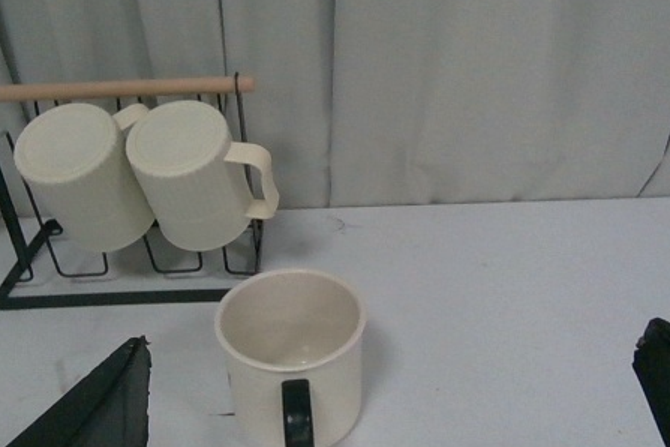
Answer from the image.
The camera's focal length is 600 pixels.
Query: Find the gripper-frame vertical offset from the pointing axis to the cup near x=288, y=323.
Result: Move the gripper 0.220 m down.
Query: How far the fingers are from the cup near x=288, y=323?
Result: 0.340 m, roughly.
